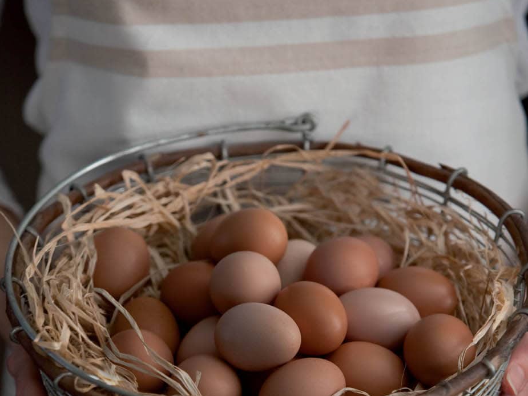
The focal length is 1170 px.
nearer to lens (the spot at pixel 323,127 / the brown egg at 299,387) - The brown egg at 299,387
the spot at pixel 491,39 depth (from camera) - 84 centimeters
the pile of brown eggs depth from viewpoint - 73 centimeters
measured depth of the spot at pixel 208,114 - 84 centimeters
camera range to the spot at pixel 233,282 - 76 centimeters
